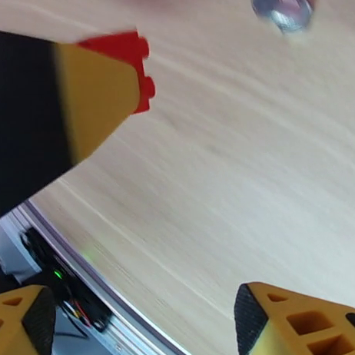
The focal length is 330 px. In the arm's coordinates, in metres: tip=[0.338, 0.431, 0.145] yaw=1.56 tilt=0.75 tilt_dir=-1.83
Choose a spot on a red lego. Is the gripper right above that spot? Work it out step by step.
Red lego: at (125, 47)
Spot straight below the gripper: (290, 171)
Error right in the image ≈ -0.069 m
Error up in the image ≈ 0.071 m
Image right, in the arm's axes = (cos(yaw), sin(yaw)) = (cos(1.56), sin(1.56)) = (0.011, 1.000)
Image up, in the arm's axes = (-sin(yaw), cos(yaw)) = (-1.000, 0.011)
Move = error right · image right + error up · image up = -0.069 · (0.011, 1.000) + 0.071 · (-1.000, 0.011) = (-0.072, -0.068) m
Goal = tip + move = (0.338, 0.431) + (-0.072, -0.068) = (0.266, 0.363) m
Length of the move = √((-0.072)² + (-0.068)²) = 0.099 m
Lined up (within 0.02 m)? 0.099 ≥ 0.02, so no
